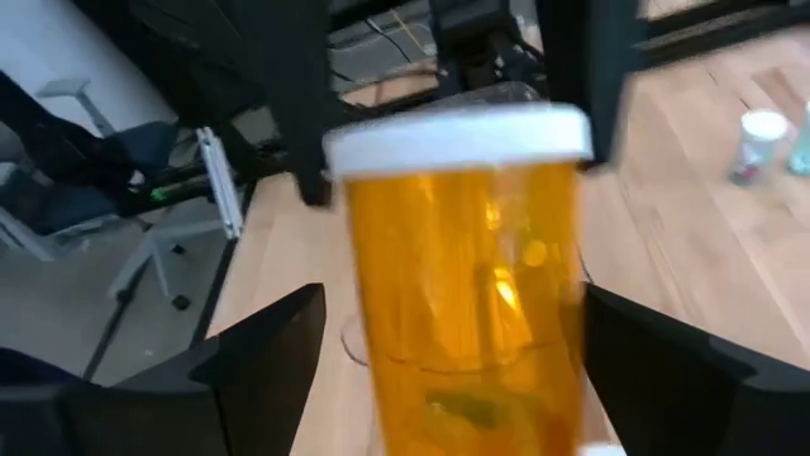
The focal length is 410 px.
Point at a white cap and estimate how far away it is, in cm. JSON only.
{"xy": [496, 134], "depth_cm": 6.2}
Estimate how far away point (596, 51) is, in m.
0.069
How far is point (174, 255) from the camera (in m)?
1.891
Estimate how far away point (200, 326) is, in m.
0.488
